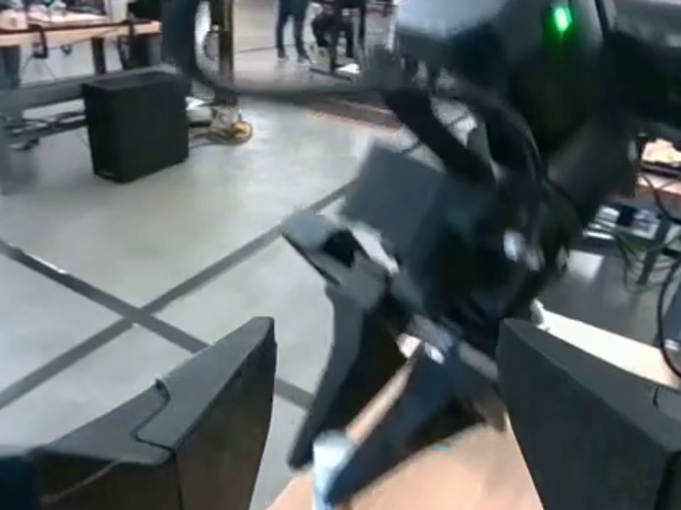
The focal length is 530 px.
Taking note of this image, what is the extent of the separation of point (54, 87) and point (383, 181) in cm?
334.5

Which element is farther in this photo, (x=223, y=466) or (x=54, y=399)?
(x=54, y=399)

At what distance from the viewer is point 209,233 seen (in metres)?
2.739

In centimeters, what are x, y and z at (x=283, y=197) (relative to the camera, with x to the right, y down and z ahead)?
(-34.6, -34.7, 322.7)

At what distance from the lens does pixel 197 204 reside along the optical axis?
119.77 inches

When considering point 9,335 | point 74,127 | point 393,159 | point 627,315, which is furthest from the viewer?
point 74,127

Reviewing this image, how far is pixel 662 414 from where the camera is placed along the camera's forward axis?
0.066 meters

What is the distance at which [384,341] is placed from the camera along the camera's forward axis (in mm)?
225

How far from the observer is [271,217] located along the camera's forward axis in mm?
2980

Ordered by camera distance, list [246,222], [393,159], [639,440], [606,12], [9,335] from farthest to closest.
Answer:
[246,222], [9,335], [606,12], [393,159], [639,440]

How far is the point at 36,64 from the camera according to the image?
3198 millimetres

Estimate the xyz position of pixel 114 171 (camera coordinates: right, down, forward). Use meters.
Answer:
(-1.342, -0.497, 3.165)

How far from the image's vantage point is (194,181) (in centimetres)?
332.5

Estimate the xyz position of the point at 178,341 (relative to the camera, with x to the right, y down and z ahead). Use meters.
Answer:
(-0.603, 0.323, 1.988)

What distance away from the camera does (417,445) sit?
21.3 centimetres

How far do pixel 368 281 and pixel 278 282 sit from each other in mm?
2205

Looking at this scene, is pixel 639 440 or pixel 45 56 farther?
pixel 45 56

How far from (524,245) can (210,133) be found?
13.530ft

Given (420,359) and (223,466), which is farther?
(420,359)

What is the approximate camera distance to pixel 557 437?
82 millimetres

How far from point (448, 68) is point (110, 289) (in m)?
2.289

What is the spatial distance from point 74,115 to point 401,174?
3.625m

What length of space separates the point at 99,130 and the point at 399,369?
10.671 feet
